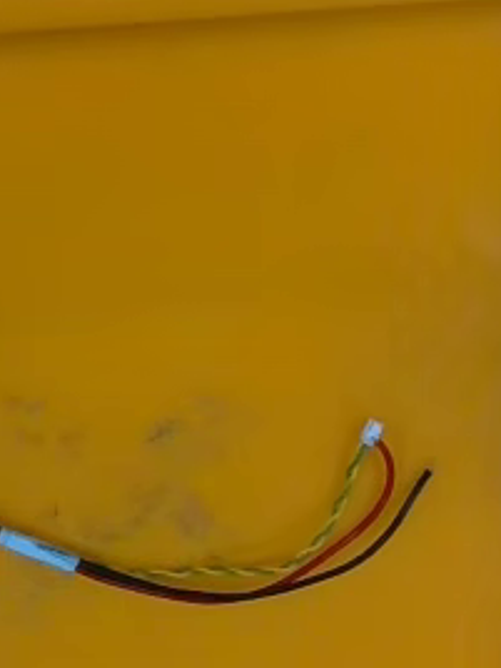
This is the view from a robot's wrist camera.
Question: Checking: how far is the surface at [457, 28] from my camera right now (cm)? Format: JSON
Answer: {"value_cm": 21.0}

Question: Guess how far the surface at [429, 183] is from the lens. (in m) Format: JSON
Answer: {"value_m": 0.227}

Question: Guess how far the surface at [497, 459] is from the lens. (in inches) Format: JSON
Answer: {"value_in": 10.4}

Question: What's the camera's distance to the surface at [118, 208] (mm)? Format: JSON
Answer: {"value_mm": 223}

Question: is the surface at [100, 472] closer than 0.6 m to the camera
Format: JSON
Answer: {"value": true}

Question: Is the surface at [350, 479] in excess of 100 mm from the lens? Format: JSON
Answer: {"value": true}

